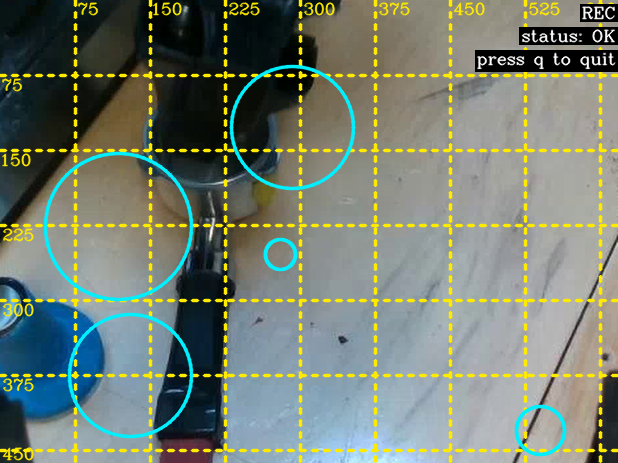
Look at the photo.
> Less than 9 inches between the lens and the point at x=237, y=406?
No.
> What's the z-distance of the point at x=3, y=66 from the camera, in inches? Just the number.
13.7
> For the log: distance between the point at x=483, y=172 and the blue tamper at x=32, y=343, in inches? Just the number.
8.9
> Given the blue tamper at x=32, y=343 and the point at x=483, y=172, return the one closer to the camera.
blue tamper at x=32, y=343
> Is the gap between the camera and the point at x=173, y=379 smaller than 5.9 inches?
No.
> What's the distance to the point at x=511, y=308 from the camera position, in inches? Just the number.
14.4
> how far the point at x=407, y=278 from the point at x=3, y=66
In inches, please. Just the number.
7.9
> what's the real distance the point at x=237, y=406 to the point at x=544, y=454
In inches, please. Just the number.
5.2
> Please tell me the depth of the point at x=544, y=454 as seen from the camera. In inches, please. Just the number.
13.3
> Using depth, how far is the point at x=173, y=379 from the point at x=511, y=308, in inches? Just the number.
6.1
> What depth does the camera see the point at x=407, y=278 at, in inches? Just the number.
14.6
